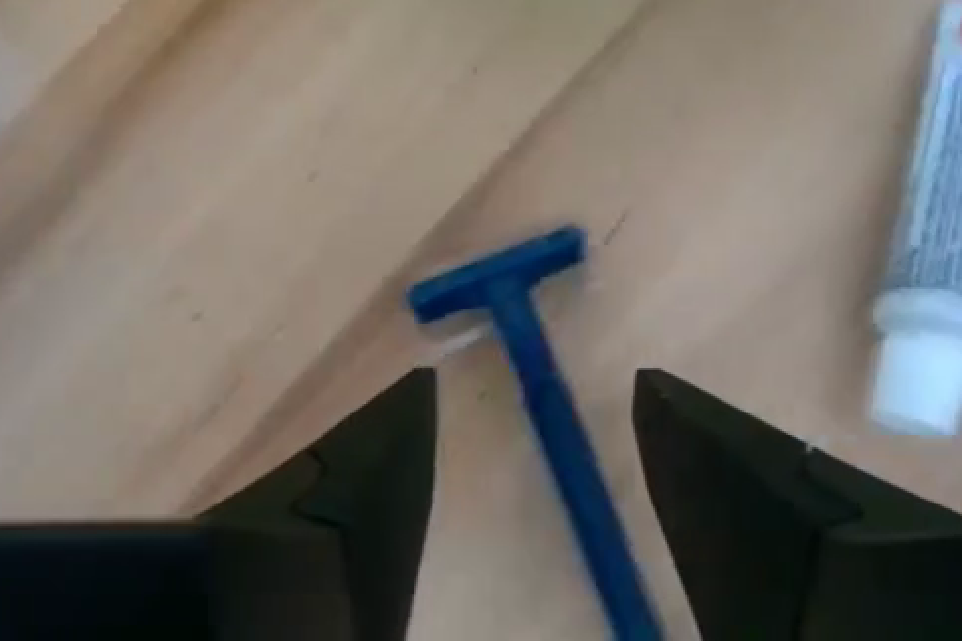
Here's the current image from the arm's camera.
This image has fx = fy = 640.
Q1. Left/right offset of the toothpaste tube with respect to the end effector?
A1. 9.2 cm to the right to line up with the toothpaste tube.

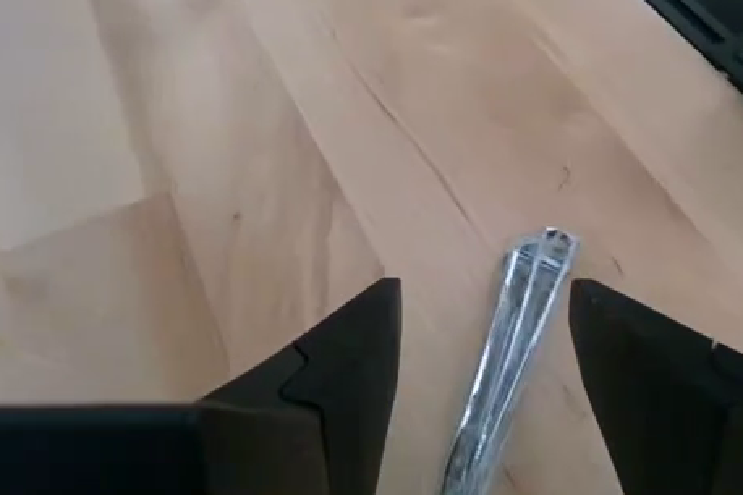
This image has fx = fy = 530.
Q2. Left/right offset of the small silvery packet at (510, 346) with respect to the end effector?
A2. 0.8 cm to the right to line up with the small silvery packet at (510, 346).

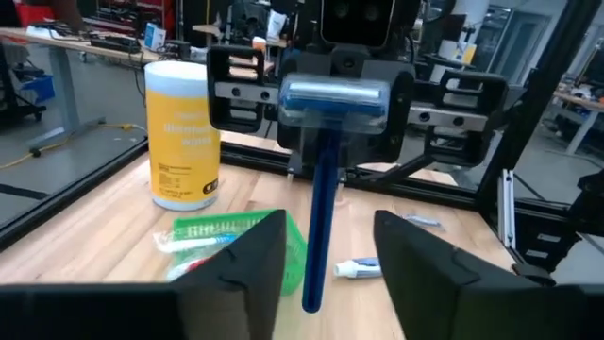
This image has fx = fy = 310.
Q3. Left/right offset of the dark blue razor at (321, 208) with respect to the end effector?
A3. 0.3 cm to the left to line up with the dark blue razor at (321, 208).

